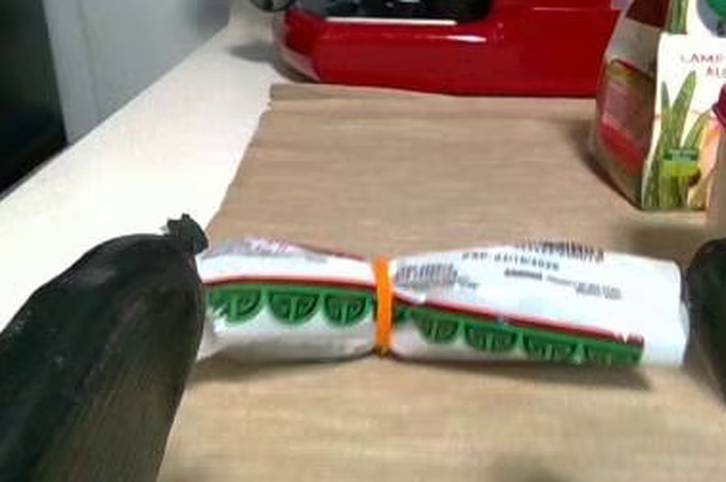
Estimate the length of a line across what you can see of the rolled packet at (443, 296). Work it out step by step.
True size ≈ 2.5 cm
Edge pixels: (443, 252), (443, 359)
Size in the image = 359 - 252 = 107 px
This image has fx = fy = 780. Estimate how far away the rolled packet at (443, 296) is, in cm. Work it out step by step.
Distance = focal length × true size / size in the image = 780 × 2.5 / 107 = 18.2 cm
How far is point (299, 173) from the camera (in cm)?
31.9
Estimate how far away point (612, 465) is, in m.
0.162
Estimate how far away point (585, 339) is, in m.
0.173
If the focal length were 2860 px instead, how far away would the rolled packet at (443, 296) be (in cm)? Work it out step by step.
Distance = focal length × true size / size in the image = 2860 × 2.5 / 107 = 66.8 cm
